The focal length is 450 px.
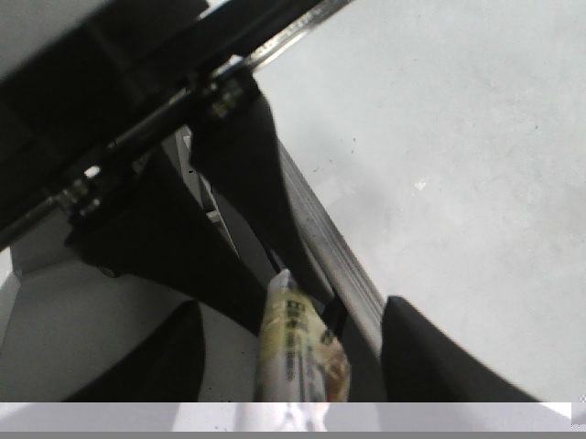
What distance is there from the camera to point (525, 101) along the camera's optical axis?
255 mm

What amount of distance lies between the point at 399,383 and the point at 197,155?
77mm

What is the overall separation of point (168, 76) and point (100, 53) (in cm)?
1.7

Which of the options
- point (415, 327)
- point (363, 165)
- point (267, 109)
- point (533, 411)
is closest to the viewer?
point (533, 411)

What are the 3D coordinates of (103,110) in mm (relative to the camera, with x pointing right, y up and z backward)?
(-41, 21, -96)

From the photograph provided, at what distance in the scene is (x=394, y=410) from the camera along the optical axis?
0.104 meters

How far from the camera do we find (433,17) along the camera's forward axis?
0.994 ft

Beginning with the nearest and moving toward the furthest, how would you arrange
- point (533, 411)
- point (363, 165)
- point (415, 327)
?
1. point (533, 411)
2. point (415, 327)
3. point (363, 165)

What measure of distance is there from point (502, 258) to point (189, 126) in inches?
6.84

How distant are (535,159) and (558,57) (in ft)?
0.223

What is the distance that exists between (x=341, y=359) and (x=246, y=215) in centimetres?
5.3

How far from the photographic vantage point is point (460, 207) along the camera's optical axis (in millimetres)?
243

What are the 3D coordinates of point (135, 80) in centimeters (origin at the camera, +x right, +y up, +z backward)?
(-3.5, 2.8, -9.7)

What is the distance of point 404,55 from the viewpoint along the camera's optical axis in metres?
0.296

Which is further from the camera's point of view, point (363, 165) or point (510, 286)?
point (363, 165)

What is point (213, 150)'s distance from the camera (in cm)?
12.4

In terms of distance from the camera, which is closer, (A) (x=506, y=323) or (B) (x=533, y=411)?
(B) (x=533, y=411)

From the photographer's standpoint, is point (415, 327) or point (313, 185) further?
point (313, 185)

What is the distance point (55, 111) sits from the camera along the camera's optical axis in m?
0.090

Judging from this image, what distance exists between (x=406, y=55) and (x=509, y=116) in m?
0.080

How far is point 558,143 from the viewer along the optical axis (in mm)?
240

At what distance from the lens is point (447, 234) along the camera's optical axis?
0.240 metres

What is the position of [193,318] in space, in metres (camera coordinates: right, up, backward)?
(-0.023, -0.024, -0.100)
